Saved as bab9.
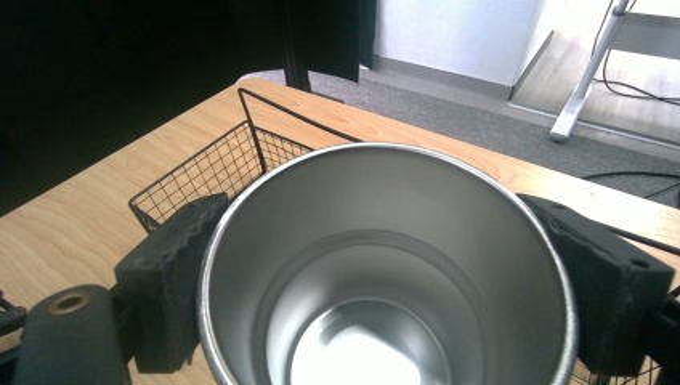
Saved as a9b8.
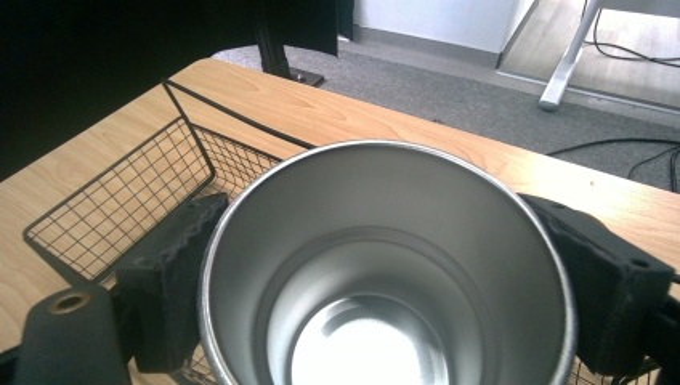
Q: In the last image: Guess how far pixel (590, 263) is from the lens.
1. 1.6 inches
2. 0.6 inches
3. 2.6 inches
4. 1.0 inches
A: 3
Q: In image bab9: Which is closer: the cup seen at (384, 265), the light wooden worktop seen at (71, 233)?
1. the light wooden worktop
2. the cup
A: 2
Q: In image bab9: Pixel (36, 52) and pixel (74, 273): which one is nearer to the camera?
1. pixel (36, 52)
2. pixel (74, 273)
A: 2
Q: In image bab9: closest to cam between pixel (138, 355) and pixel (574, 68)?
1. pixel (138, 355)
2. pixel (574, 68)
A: 1
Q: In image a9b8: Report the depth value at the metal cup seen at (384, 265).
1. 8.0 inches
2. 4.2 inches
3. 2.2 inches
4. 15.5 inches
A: 2
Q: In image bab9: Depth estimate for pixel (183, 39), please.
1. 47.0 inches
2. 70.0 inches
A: 1
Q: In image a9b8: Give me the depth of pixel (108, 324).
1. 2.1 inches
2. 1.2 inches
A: 1
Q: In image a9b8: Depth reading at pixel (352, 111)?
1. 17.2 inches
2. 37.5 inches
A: 1
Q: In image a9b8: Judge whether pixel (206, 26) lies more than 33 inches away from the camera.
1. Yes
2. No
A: 1
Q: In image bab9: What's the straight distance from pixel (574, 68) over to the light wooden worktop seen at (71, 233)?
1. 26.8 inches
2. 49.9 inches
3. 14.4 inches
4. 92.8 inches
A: 4
